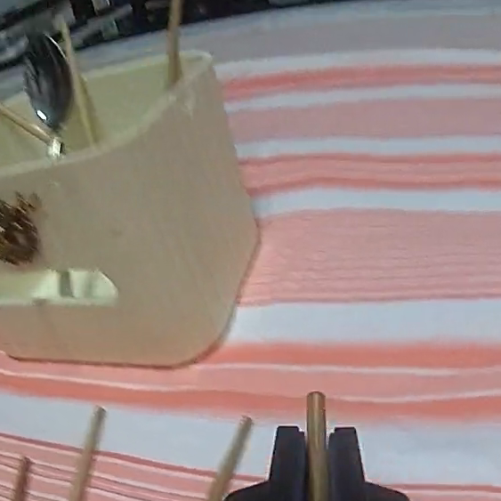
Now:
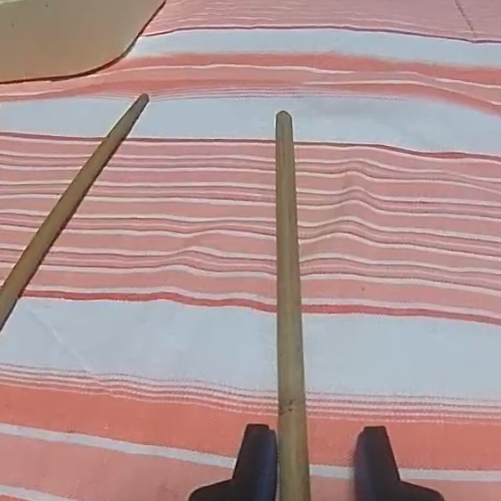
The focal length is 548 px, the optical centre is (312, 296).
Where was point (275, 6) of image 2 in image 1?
[372, 256]
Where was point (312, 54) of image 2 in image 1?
[414, 343]
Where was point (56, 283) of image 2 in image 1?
out of view
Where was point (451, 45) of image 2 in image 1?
out of view
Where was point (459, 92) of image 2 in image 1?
out of view
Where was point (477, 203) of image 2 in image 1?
out of view
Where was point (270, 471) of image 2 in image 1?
on the gripper
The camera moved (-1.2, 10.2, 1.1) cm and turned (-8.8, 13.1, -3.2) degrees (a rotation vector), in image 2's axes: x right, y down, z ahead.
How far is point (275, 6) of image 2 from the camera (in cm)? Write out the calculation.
In image 1: (372, 256)
Lens distortion: too large to triangulate
Depth ≈ 29.2 cm
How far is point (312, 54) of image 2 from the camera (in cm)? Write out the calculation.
In image 1: (414, 343)
Lens distortion: too large to triangulate
Depth ≈ 25.0 cm
